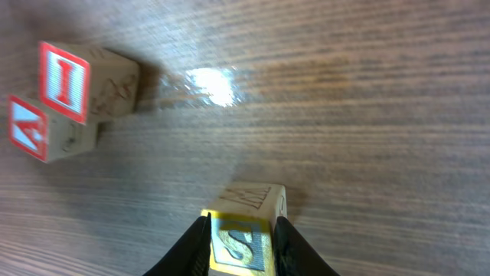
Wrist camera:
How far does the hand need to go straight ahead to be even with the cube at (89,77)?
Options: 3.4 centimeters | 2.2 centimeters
3.4 centimeters
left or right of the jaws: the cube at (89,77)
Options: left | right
left
